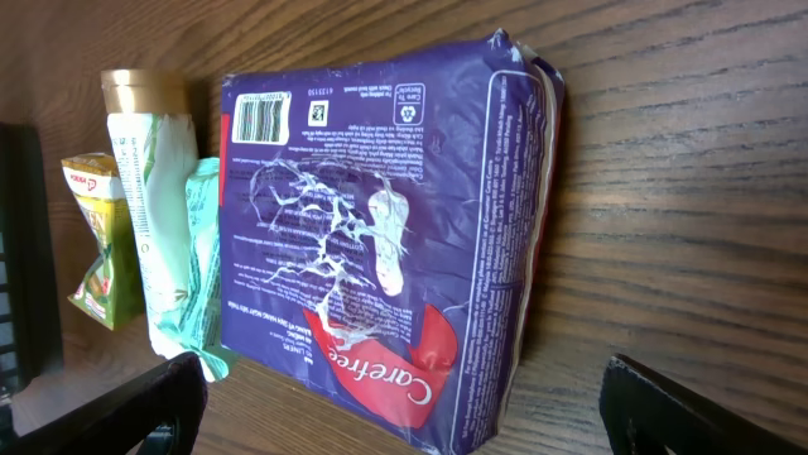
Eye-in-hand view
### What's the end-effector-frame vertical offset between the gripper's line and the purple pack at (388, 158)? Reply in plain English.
I'd say 3.9 cm up.

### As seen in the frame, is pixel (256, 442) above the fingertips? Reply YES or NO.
NO.

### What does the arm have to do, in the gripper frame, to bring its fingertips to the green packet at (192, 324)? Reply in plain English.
Go 11.9 cm to the left, 7.6 cm down and 11.5 cm forward.

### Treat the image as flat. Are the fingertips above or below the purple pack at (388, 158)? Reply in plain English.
In the image, the fingertips are below the purple pack at (388, 158).

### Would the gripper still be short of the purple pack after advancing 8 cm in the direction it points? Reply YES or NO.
NO

